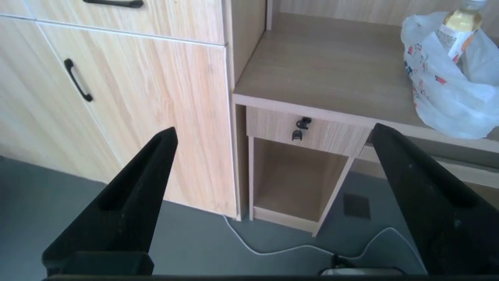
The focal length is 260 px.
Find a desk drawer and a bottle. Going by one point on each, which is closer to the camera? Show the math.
Desk drawer: pixel (331, 136), depth ≈ 58.8 cm
Bottle: pixel (461, 24), depth ≈ 50.8 cm
Comparison: 50.8 < 58.8
Answer: bottle
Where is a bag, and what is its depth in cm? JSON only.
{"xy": [456, 97], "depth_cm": 44.4}
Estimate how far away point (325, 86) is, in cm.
57.3
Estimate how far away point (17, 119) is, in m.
0.852
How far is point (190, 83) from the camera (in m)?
0.553
